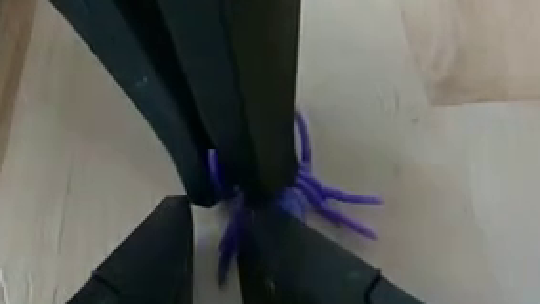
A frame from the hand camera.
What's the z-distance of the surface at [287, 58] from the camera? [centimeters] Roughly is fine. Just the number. 11
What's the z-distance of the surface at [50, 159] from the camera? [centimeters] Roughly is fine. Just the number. 12
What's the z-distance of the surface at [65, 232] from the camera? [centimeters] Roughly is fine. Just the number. 11
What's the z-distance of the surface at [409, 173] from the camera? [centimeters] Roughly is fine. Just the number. 12
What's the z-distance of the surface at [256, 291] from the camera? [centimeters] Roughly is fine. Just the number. 10
